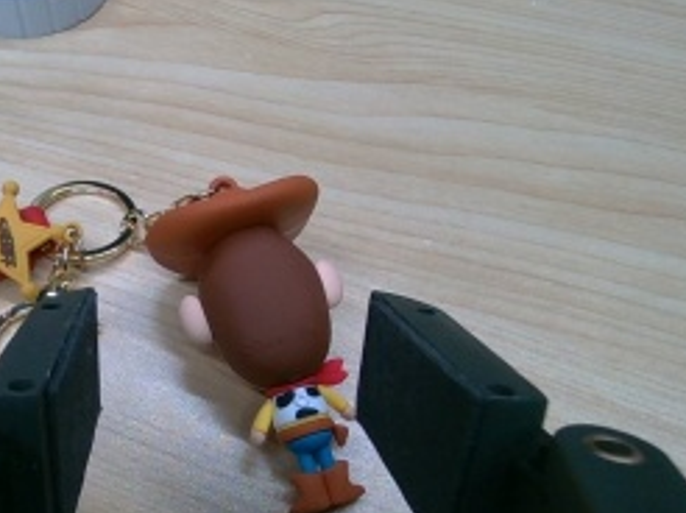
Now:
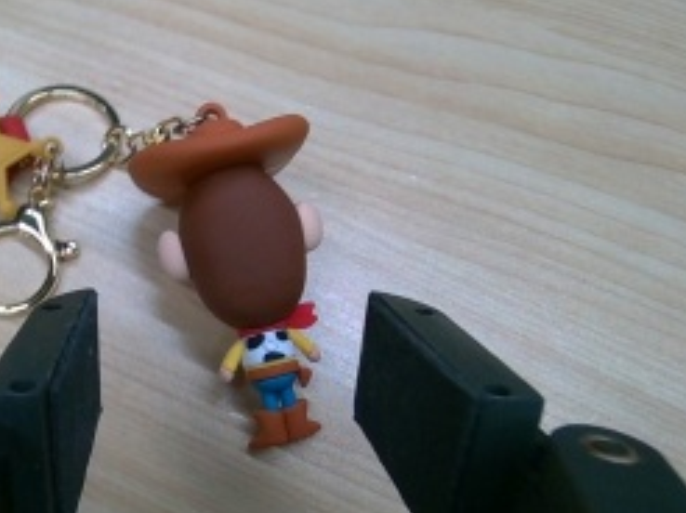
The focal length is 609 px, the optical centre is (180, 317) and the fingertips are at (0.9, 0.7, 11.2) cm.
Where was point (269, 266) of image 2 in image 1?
[291, 318]
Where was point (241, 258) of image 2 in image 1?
[263, 311]
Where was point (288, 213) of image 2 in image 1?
[306, 269]
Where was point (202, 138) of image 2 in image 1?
[214, 201]
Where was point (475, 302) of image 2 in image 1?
[510, 355]
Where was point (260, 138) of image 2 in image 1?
[271, 195]
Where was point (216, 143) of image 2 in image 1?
[228, 203]
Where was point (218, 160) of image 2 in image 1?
[232, 220]
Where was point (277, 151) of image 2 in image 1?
[290, 213]
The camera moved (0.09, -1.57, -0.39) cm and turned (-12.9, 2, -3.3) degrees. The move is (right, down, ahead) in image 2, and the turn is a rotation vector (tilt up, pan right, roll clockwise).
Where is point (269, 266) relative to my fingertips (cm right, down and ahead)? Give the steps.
In image 1: (291, 318)
Lens distortion: small
With the camera's turn undone = (291, 318) rotated by (12.9, -2, 3.3) degrees = (275, 185)
Parallax in y = 185 - 266 = -81 px
Pixels from centre = 185 - 317 = -132 px
Depth = (focal length · move down - pixels from centre · move ahead) / parallax = (609 · (-1.57) - (-132) · (-0.39)) / (-81) = (-956.13 - 51.48) / (-81) = -1007.61 / (-81) = 12.4 cm
Right of the camera = (x - centre x) · depth / focal length = (269 - 180) · 12.4 / 609 = 1.8 cm
Down from the camera = (y - centre y) · depth / focal length = (266 - 317) · 12.4 / 609 = -1.0 cm
From the fingertips = (right, down, depth) - fingertips = (1.8, -1.0, 12.4) - (0.9, 0.7, 11.2) = (0.9, -1.7, 1.2) cm
Between the fingers? no
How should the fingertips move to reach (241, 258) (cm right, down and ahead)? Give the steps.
In image 1: (263, 311)
Lens distortion: small
With the camera's turn undone = (263, 311) rotated by (12.9, -2, 3.3) degrees = (248, 176)
Parallax in y = 176 - 258 = -82 px
Pixels from centre = 176 - 317 = -141 px
Depth = (focal length · move down - pixels from centre · move ahead) / parallax = (609 · (-1.57) - (-141) · (-0.39)) / (-82) = (-956.13 - 54.99) / (-82) = -1011.12 / (-82) = 12.3 cm
Right of the camera = (x - centre x) · depth / focal length = (241 - 180) · 12.3 / 609 = 1.2 cm
Down from the camera = (y - centre y) · depth / focal length = (258 - 317) · 12.3 / 609 = -1.2 cm
From the fingertips = (right, down, depth) - fingertips = (1.2, -1.2, 12.3) - (0.9, 0.7, 11.2) = (0.3, -1.9, 1.1) cm
Between the fingers? no
